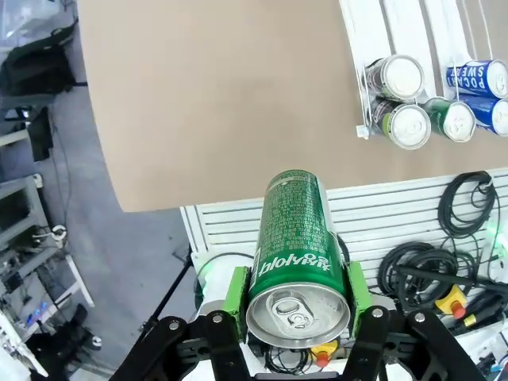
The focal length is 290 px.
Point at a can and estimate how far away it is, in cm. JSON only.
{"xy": [298, 309], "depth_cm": 11.7}
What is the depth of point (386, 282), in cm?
67.7
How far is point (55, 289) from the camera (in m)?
2.162
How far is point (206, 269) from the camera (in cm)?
74.4
